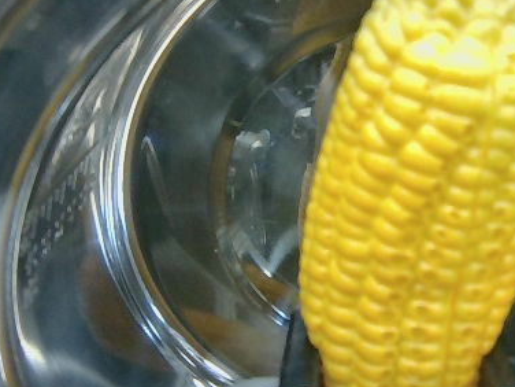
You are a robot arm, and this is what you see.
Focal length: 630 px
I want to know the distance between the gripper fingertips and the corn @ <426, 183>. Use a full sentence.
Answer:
The corn @ <426, 183> is located 7.2 centimeters from the end effector's fingertips.
